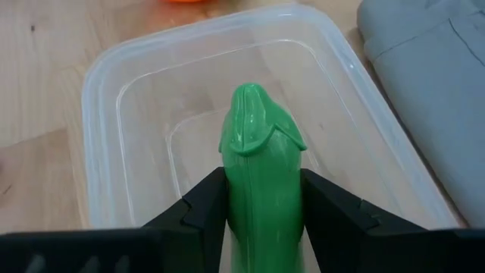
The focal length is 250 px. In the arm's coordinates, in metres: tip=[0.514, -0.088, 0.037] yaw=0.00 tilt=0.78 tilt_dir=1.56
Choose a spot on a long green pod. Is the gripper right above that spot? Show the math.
Long green pod: at (261, 152)
Spot straight below the gripper: (267, 181)
Offset right in the picture ≈ -0.004 m
Offset up in the picture ≈ 0.003 m
Picture right, in the arm's axes = (cos(yaw), sin(yaw)) = (cos(0.00), sin(0.00)) = (1.000, 0.000)
Picture up, in the arm's axes = (-sin(yaw), cos(yaw)) = (0.000, 1.000)
Move = offset right * picture right + offset up * picture up = -0.004 * (1.000, 0.000) + 0.003 * (0.000, 1.000) = (-0.004, 0.003) m
New position = tip + move = (0.514, -0.088) + (-0.004, 0.003) = (0.510, -0.085) m
Distance to move = sqrt((-0.004)^2 + 0.003^2) = 0.005 m
Lined up (within 0.02 m)? 0.005 < 0.02, so yes
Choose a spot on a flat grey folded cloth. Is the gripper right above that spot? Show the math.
Flat grey folded cloth: at (424, 90)
Spot straight below the gripper: (267, 181)
Offset right in the picture ≈ 0.097 m
Offset up in the picture ≈ 0.056 m
Picture right, in the arm's axes = (cos(yaw), sin(yaw)) = (cos(0.00), sin(0.00)) = (1.000, 0.000)
Picture up, in the arm's axes = (-sin(yaw), cos(yaw)) = (0.000, 1.000)
Move = offset right * picture right + offset up * picture up = 0.097 * (1.000, 0.000) + 0.056 * (0.000, 1.000) = (0.097, 0.056) m
New position = tip + move = (0.514, -0.088) + (0.097, 0.056) = (0.611, -0.032) m
Distance to move = sqrt(0.097^2 + 0.056^2) = 0.112 m
Lined up (within 0.02 m)? 0.112 >= 0.02, so no
